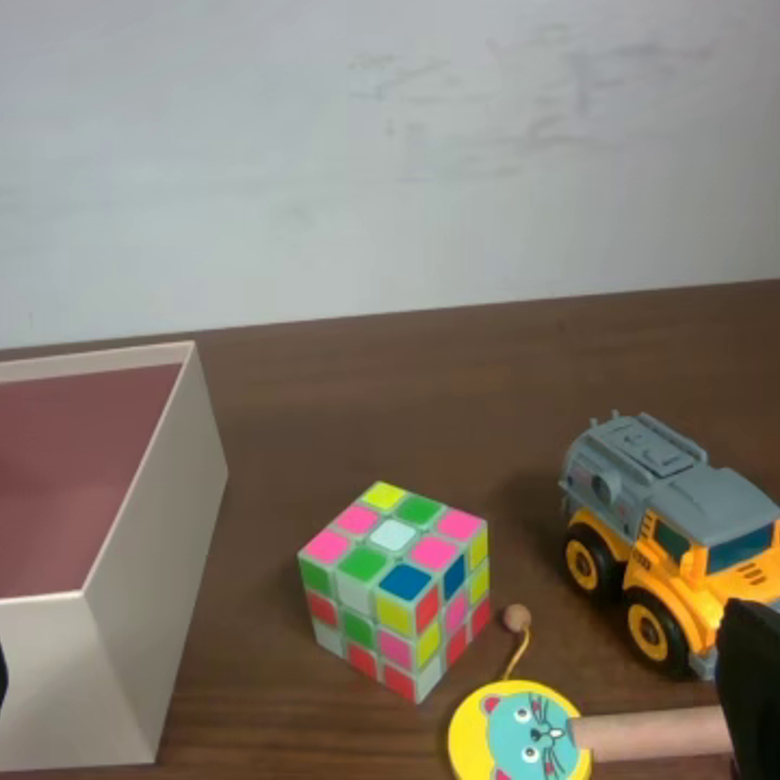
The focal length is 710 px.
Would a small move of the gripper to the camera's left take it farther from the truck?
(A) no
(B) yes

(B) yes

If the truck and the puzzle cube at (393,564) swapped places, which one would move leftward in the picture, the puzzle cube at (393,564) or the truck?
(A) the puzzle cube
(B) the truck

(B) the truck

